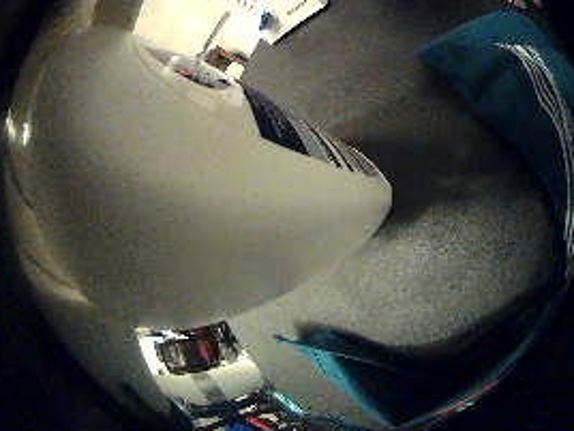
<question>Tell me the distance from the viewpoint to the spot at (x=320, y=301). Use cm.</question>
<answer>roughly 14.3 centimeters</answer>
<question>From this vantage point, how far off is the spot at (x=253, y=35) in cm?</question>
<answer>roughly 49.1 centimeters</answer>
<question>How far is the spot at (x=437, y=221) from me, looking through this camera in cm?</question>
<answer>roughly 7.7 centimeters</answer>
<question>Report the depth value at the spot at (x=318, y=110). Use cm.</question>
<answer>roughly 14.4 centimeters</answer>
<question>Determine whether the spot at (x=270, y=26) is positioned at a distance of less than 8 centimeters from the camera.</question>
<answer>no</answer>
